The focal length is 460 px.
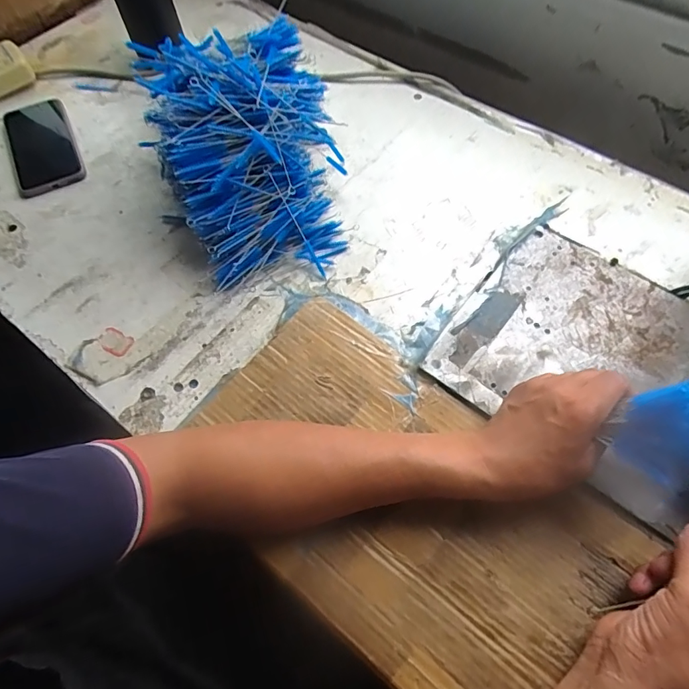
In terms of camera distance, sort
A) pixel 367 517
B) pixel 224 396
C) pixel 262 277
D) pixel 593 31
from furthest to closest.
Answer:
1. pixel 593 31
2. pixel 262 277
3. pixel 224 396
4. pixel 367 517

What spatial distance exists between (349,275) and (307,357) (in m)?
0.108

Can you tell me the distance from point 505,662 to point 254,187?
47.0cm

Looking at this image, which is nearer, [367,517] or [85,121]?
[367,517]

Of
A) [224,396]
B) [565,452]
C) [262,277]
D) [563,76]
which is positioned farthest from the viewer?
[563,76]

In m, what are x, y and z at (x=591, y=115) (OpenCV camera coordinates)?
(0.354, -0.328, 0.646)

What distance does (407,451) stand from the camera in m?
0.351

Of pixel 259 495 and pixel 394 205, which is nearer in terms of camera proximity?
pixel 259 495

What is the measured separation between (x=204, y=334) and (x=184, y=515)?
0.195 meters

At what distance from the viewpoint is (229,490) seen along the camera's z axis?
33.5 cm

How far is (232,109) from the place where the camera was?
456 millimetres

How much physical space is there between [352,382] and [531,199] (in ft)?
1.059

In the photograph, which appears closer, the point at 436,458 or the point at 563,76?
the point at 436,458

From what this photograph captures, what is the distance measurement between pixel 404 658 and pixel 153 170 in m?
0.587

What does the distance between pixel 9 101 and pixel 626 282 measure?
0.838 m

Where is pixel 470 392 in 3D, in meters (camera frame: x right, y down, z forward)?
(0.116, 0.044, 0.420)

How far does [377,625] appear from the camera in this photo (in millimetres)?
345

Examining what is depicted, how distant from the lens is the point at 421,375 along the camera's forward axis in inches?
17.16

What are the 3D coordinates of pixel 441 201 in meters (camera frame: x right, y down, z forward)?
(0.117, -0.171, 0.546)

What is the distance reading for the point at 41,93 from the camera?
672 mm

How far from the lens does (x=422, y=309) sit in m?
0.477

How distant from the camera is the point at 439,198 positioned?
0.548 metres

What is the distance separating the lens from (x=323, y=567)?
0.362 meters
